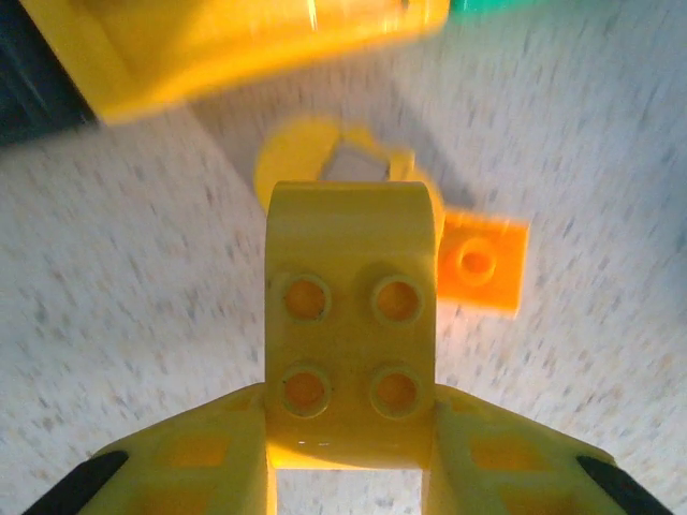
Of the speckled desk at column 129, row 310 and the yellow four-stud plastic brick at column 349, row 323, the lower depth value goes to the yellow four-stud plastic brick.
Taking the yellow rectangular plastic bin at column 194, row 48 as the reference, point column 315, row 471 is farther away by 1.1 inches.
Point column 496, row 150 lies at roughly 6.7 inches from the camera.
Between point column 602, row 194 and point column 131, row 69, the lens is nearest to point column 131, row 69.
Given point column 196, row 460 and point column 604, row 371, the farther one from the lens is point column 604, row 371.
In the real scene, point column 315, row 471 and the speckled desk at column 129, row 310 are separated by 3.6 inches, point to point.
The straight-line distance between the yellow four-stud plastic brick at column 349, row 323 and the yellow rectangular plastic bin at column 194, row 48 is 3.9 inches.
